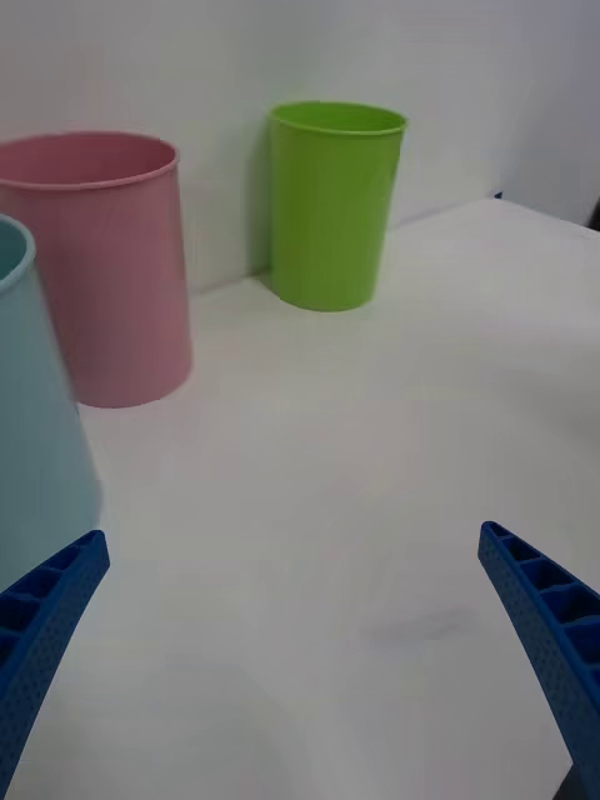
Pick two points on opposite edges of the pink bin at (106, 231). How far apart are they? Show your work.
Real size ≈ 26.7 cm
Opposite edges: (85, 133), (105, 407)
Size in the image = √((105 - 85)² + (407 - 133)²) = 275 px
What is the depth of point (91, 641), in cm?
32.1
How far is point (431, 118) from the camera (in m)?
0.784
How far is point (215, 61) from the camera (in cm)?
53.0
